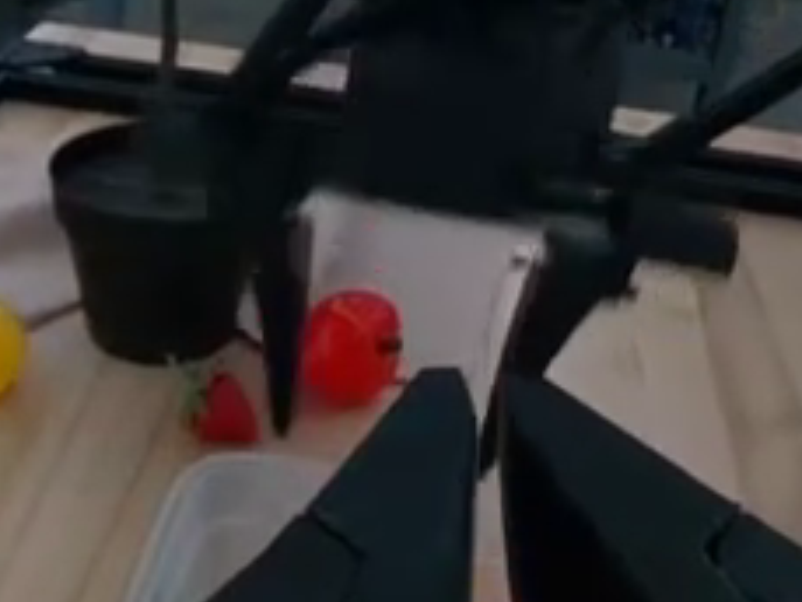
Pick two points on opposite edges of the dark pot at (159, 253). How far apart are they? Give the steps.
Real span ≈ 13.8 cm
Opposite edges: (126, 126), (188, 359)
Span in pixels = √((188 - 126)² + (359 - 126)²) = 241 px
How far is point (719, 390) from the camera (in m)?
0.658
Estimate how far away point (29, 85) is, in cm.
89.2
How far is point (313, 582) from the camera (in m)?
0.066
